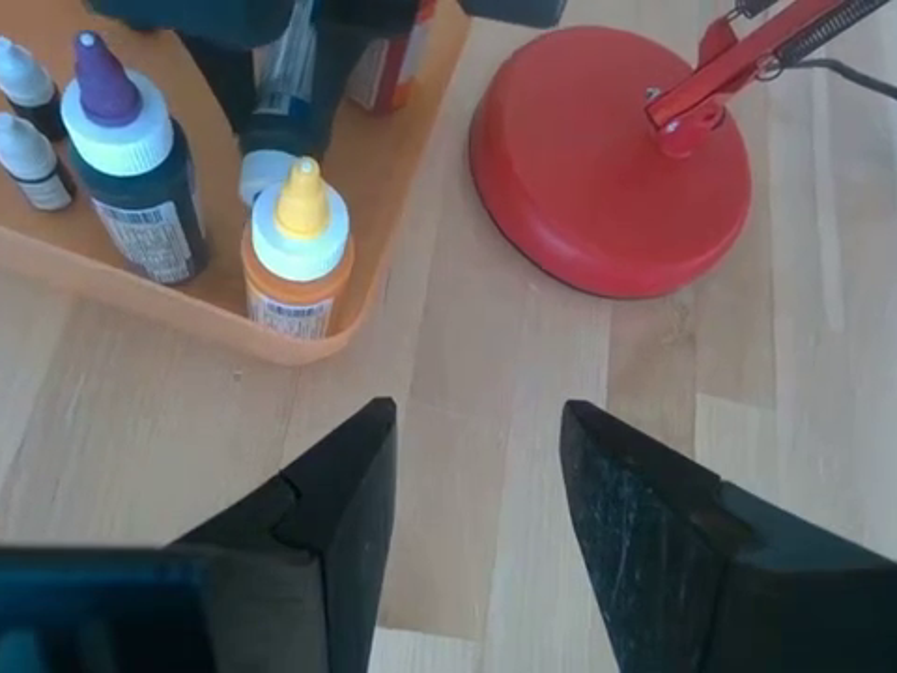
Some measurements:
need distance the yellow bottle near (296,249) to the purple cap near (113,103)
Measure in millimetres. 62
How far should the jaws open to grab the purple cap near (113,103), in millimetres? 13
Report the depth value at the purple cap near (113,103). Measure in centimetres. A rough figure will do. 16
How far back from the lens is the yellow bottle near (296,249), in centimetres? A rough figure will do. 17
